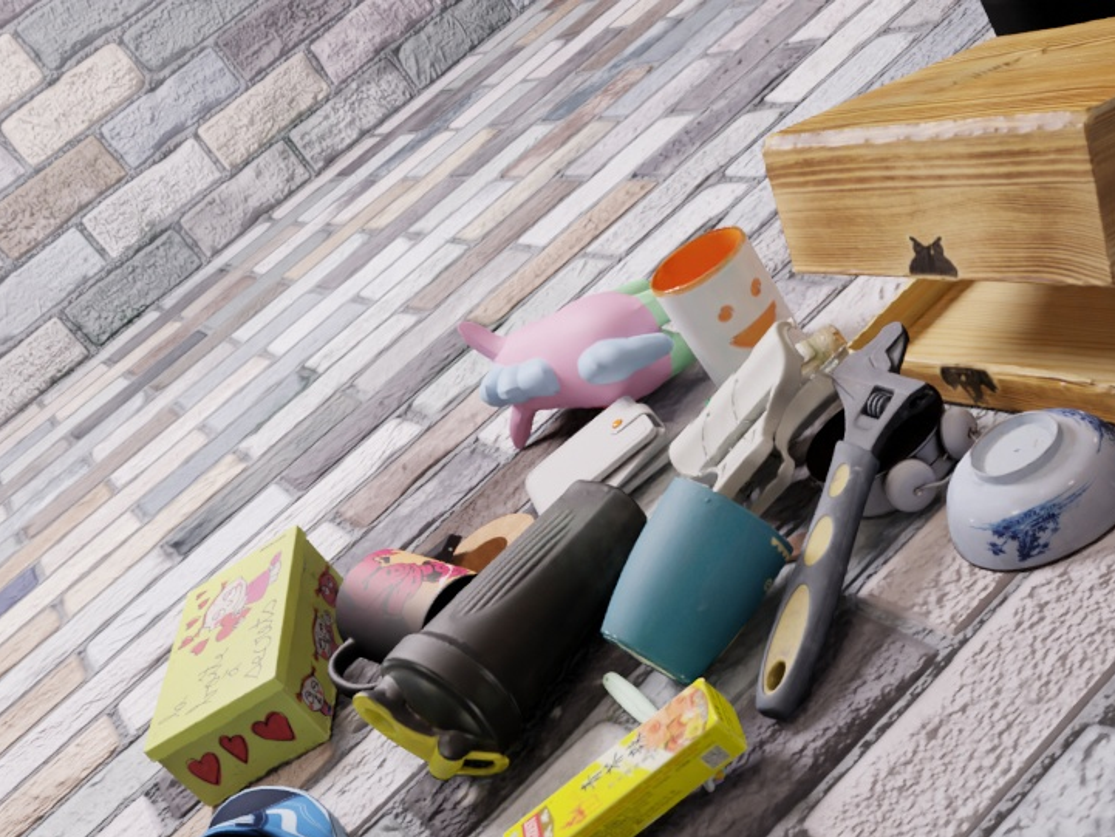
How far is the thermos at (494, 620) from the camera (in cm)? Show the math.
Edge pixels: (369, 724), (644, 511)
Real size across the view ≈ 22.6 cm
Size in the image = √((644 − 369)² + (724 − 511)²) = 348 px
Focal length ≈ 1420 px
Distance = focal length × real size ÷ size in the image = 1420 × 22.6 ÷ 348 = 92.2 cm
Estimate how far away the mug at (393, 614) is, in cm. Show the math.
Edge pixels: (455, 564), (340, 691)
Real size across the view ≈ 11.8 cm
Size in the image = √((455 − 340)² + (691 − 564)²) = 171 px
Distance = focal length × real size ÷ size in the image = 1420 × 11.8 ÷ 171 = 98.0 cm
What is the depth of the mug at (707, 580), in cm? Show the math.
Edge pixels: (740, 504), (641, 661)
Real size across the view ≈ 11.2 cm
Size in the image = √((740 − 641)² + (661 − 504)²) = 186 px
Distance = focal length × real size ÷ size in the image = 1420 × 11.2 ÷ 186 = 85.5 cm
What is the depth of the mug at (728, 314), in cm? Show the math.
Edge pixels: (679, 246), (748, 357)
Real size across the view ≈ 10.0 cm
Size in the image = √((748 − 679)² + (357 − 246)²) = 131 px
Distance = focal length × real size ÷ size in the image = 1420 × 10.0 ÷ 131 = 108.4 cm
